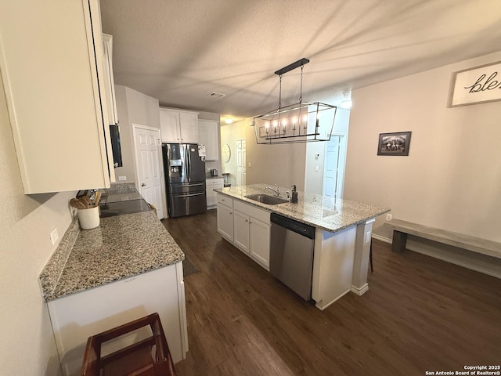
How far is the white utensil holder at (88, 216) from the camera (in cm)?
162.3
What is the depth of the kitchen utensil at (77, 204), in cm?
157.5
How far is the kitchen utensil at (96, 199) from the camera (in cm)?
175.9
